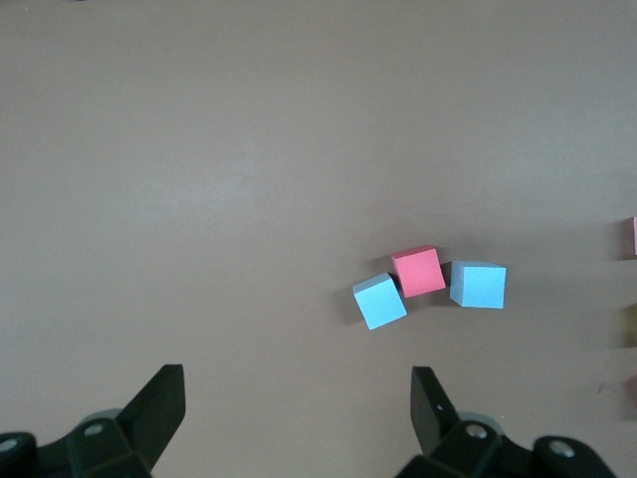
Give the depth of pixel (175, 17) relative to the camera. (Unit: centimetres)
It's roughly 60.5 cm from the lens.
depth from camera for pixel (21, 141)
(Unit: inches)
24.9 in, roughly.
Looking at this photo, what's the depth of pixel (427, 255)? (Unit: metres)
About 0.556 m from the camera.
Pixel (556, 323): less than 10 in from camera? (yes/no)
No
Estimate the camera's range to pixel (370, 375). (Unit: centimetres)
Pixel (370, 375) sits about 63.7 cm away.
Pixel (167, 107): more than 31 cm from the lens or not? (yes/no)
Yes
